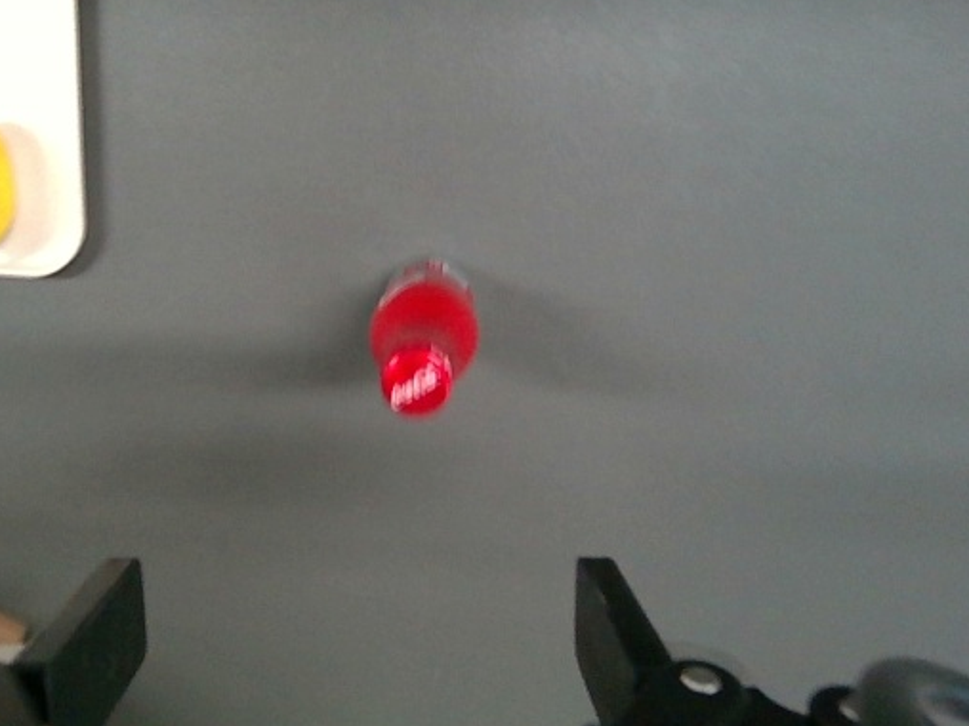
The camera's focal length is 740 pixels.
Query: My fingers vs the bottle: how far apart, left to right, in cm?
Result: My estimate is 2.0 cm right.
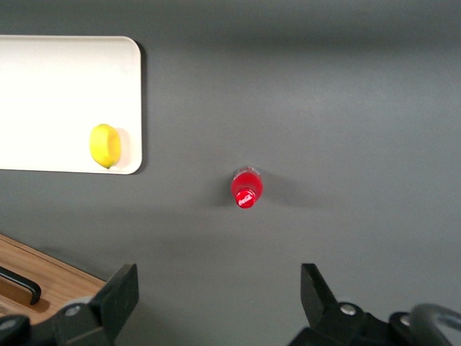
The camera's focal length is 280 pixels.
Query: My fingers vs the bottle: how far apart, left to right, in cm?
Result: My estimate is 2.8 cm right.
